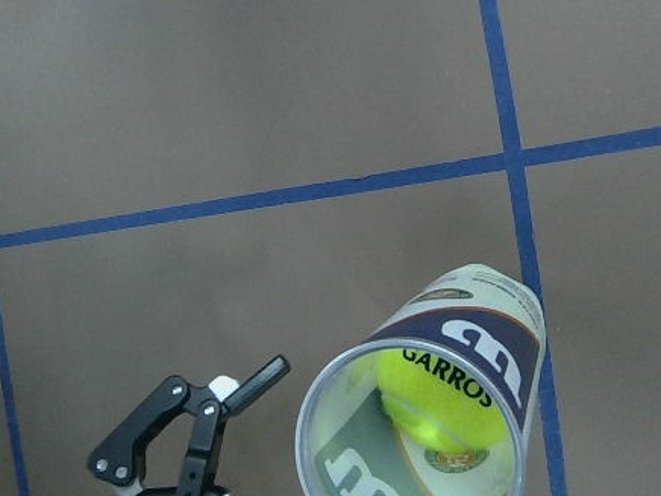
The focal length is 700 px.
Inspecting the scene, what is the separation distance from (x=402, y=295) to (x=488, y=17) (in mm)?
175

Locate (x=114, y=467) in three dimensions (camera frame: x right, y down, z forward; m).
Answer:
(-0.119, 0.121, 0.391)

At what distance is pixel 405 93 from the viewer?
1.393 feet

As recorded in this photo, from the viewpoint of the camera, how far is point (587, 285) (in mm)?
404

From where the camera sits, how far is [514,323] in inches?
11.58

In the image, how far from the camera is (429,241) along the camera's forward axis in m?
0.430

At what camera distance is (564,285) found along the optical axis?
0.408 metres

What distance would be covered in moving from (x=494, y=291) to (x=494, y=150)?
11.9cm

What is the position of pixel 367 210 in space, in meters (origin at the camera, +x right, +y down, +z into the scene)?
(0.023, -0.024, 0.440)

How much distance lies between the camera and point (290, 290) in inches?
18.23

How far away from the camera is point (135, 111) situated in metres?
0.485

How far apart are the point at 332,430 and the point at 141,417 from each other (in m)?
0.171

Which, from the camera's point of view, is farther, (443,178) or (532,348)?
(443,178)

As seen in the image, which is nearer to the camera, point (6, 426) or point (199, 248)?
point (199, 248)

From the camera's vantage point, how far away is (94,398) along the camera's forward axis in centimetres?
52.3

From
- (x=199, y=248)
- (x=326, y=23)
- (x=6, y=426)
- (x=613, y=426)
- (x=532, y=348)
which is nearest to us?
(x=532, y=348)

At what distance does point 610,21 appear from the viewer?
0.384 m

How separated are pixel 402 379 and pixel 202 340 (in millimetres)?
218

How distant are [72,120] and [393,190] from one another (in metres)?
0.244

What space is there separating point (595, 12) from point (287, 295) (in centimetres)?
25.2

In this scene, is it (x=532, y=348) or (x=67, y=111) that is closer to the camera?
(x=532, y=348)

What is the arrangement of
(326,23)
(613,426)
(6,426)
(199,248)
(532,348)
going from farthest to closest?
(6,426)
(199,248)
(326,23)
(613,426)
(532,348)

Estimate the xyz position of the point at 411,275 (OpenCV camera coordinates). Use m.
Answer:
(0.050, 0.017, 0.436)
